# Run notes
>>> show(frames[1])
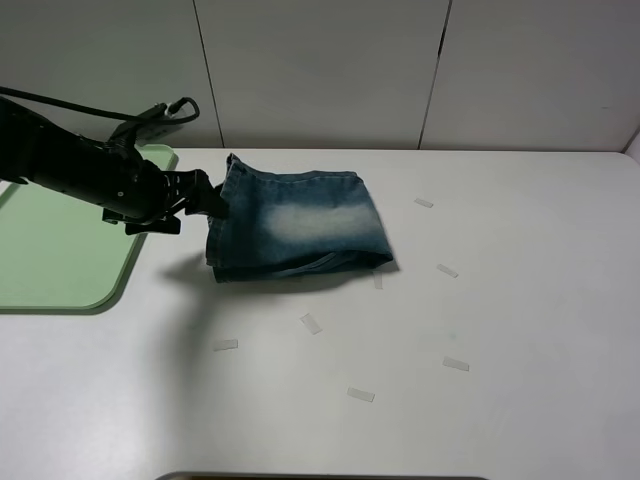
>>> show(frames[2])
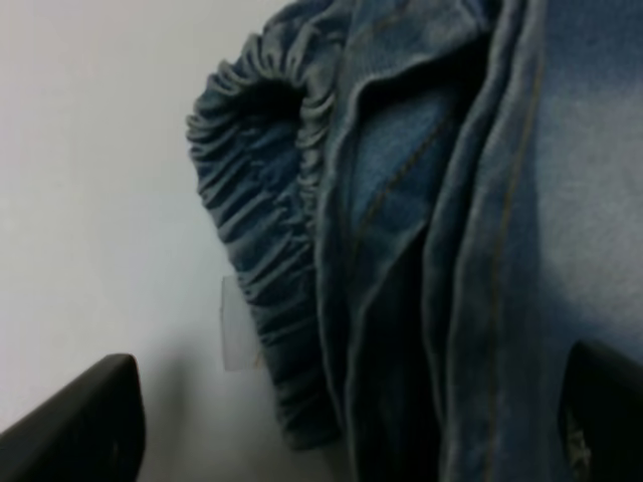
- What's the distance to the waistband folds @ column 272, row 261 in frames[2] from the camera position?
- 161mm
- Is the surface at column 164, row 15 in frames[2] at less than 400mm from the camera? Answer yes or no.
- yes
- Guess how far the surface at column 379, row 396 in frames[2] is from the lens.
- 146mm
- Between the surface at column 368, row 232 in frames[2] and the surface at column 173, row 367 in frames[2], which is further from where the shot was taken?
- the surface at column 173, row 367 in frames[2]
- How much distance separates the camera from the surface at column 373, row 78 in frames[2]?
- 139mm
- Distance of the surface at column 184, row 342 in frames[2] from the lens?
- 169mm
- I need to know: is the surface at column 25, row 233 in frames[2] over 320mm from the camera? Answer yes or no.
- no
